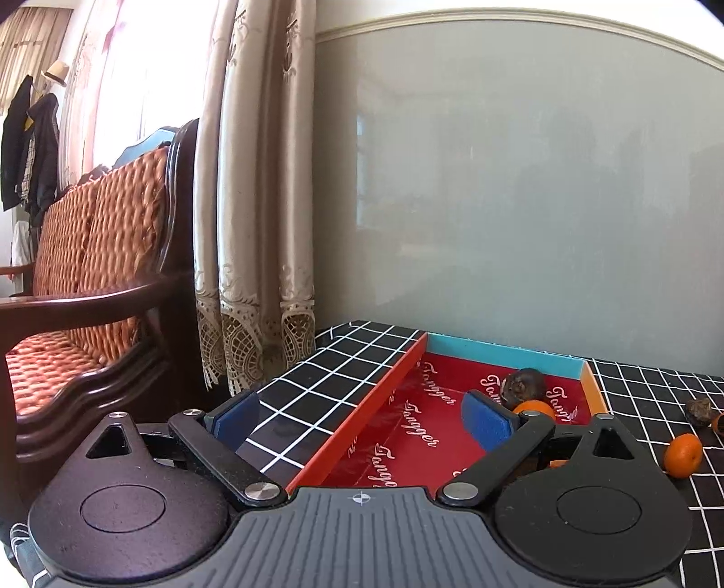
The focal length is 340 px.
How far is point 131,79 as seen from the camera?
36.61 inches

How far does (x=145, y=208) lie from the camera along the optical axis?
58.1 centimetres

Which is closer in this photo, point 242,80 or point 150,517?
point 150,517

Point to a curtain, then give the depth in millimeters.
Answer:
[253,226], 508 millimeters

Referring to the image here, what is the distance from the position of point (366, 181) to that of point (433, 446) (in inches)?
17.52

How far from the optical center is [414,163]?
1.652 ft

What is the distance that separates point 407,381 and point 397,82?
0.485 metres

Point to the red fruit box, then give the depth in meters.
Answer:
(362, 433), 0.214 meters

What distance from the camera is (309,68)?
0.455m

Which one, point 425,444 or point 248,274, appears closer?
point 425,444

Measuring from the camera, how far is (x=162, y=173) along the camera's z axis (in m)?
0.566

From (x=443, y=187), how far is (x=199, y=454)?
0.510 metres

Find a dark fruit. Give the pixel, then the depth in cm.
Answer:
(523, 387), 28.1 cm

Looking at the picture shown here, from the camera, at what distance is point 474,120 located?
0.443 metres

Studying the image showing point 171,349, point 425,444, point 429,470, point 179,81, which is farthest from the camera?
point 179,81

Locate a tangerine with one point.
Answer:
(534, 407)

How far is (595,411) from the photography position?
21.0 centimetres

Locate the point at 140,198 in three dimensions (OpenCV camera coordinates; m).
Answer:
(-0.486, -0.249, 0.592)

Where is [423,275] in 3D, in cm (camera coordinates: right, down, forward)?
(9.9, -6.1, 54.3)

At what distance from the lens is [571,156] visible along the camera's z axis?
1.288 ft

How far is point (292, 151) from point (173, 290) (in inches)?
12.97

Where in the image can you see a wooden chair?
[90, 289]
